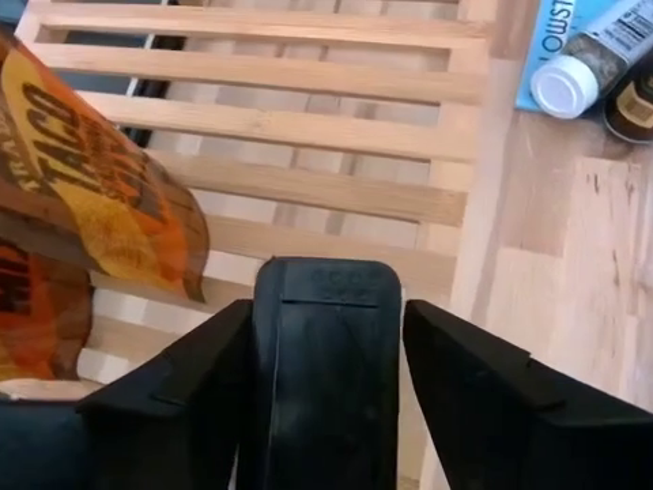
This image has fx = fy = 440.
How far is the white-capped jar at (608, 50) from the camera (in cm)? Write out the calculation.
Actual span ≈ 4.0 cm
Opposite edges: (586, 27), (627, 69)
Apparent span = √((627 - 586)² + (69 - 27)²) = 59 px
Distance = focal length · actual span / apparent span = 440 · 4.0 / 59 = 29.8 cm
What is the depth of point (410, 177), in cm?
18.4
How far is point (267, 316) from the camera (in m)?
0.09
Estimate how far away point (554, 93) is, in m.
0.32
